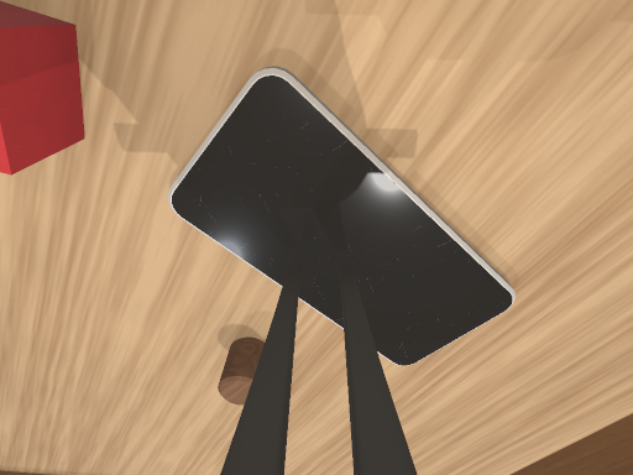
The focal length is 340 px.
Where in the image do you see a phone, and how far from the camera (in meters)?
(333, 215), 0.139 meters

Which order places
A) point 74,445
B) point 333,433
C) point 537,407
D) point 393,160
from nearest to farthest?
point 393,160 < point 537,407 < point 333,433 < point 74,445

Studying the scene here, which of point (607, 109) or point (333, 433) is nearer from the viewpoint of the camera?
point (607, 109)

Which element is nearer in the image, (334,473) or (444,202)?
(444,202)

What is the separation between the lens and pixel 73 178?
0.472ft

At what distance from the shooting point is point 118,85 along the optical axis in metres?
0.123

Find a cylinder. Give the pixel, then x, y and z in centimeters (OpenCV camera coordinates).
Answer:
(240, 369), at (-3.8, 6.6, 17.3)

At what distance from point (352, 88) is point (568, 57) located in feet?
0.232

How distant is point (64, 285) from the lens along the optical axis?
17.7cm

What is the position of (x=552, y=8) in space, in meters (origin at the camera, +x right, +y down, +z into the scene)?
(0.073, -0.071, 0.106)

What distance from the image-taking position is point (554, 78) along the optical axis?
0.117 m

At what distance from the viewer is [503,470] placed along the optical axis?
0.263 metres

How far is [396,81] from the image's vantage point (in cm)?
11.9

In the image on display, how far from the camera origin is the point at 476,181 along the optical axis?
0.451ft

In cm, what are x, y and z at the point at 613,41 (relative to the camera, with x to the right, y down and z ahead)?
(9.5, -6.3, 11.0)

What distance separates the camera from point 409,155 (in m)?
0.133

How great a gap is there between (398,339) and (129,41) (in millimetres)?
170

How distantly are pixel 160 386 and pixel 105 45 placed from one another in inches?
7.64

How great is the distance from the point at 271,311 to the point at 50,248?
4.33 inches
